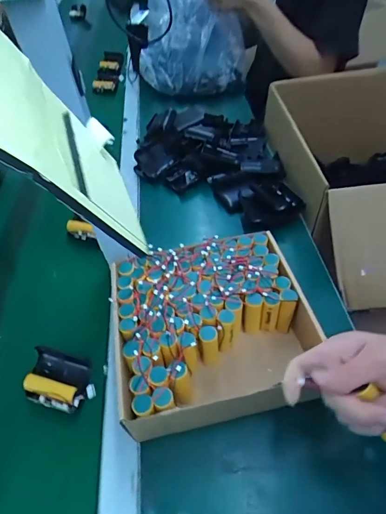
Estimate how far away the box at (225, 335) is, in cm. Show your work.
Endpoints: (117, 384), (324, 332)
True size ≈ 27.9 cm
Size in the image = sqrt((324 - 117)^2 + (384 - 332)^2) = 213 px
Focal length ≈ 360 px
Distance from the camera = focal length * true size / size in the image = 360 * 27.9 / 213 = 47.2 cm
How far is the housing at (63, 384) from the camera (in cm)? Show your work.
Endpoints: (27, 374), (95, 396)
True size ≈ 9.1 cm
Size in the image = sqrt((95 - 27)^2 + (396 - 374)^2) = 71 px
Distance from the camera = focal length * true size / size in the image = 360 * 9.1 / 71 = 46.1 cm
